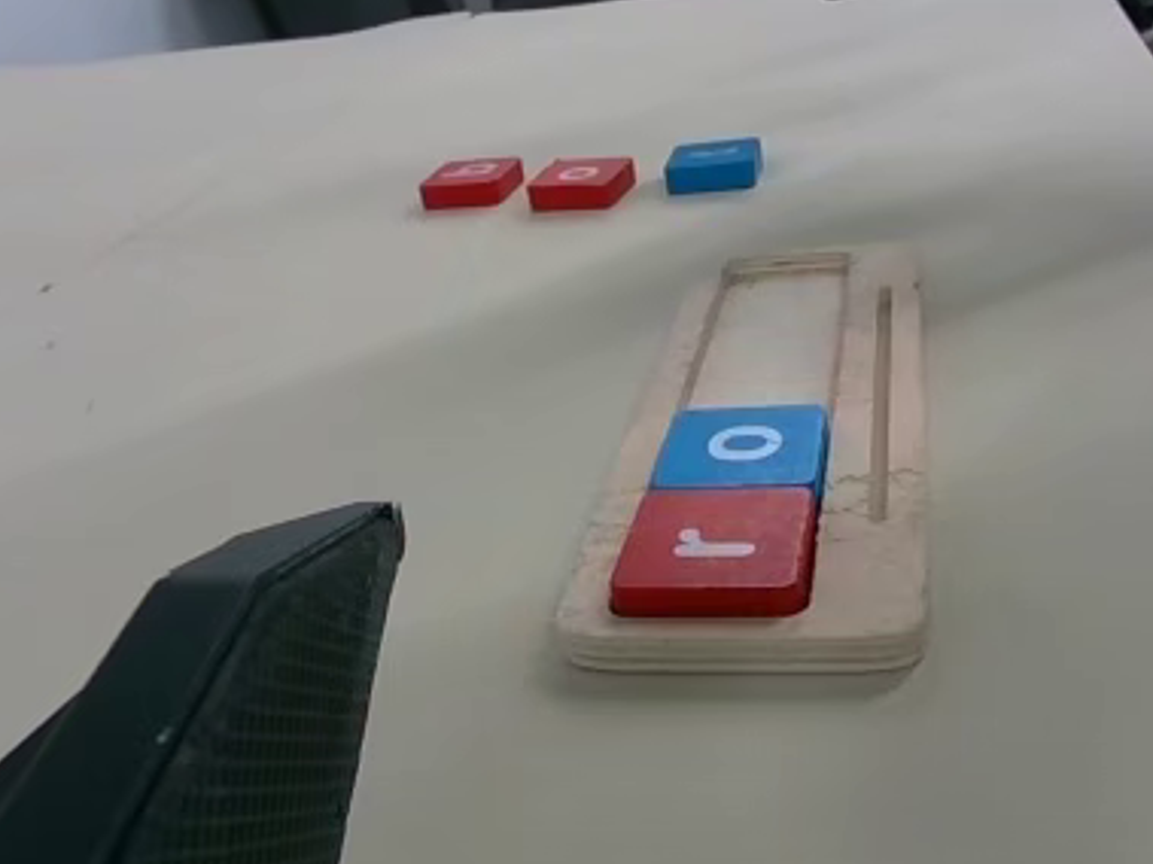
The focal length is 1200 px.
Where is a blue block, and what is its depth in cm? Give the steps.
Pixel: (734, 442)
Edge pixels: (666, 444), (827, 450)
Size in pixels = √((827 - 666)² + (450 - 444)²) = 161 px
True size ≈ 3.2 cm
Depth = focal length · true size / size in pixels = 1200 · 3.2 / 161 = 23.9 cm
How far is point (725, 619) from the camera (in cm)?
19.8
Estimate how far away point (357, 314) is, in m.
0.356
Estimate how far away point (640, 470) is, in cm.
24.2
